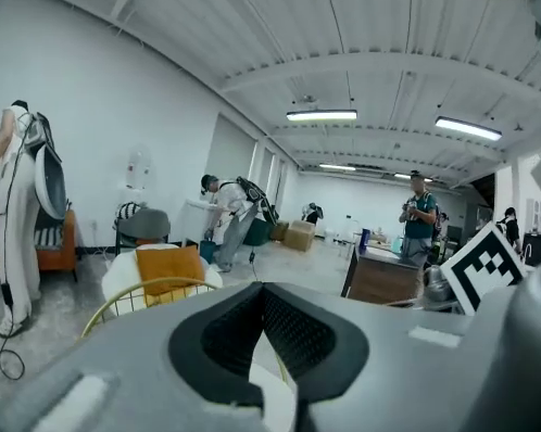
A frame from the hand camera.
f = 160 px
If you measured straight from the surface at (291, 151) to the surface at (341, 83) with a ruler, what would you get, in meters?
3.14 m.
depth of the surface at (256, 138)
In meters, please.
3.76 m.
Is the surface at (112, 221) more distant from the camera than 2.6 m? True or false?
False.
Say whether the surface at (341, 83) is located less than 1 m from the camera that shot this. True or false?
False.
Note to self: check how much farther the surface at (139, 152) is from the camera than the surface at (356, 276). In meters, please.
0.35 m.
how far is it the surface at (356, 276) to the surface at (208, 256)
In meters, please.
1.82 m.
Is the surface at (291, 151) at less than 10 m from the camera? True or false?
True.
How far from the camera would you say the surface at (208, 256) is, in meters?
2.17 m.
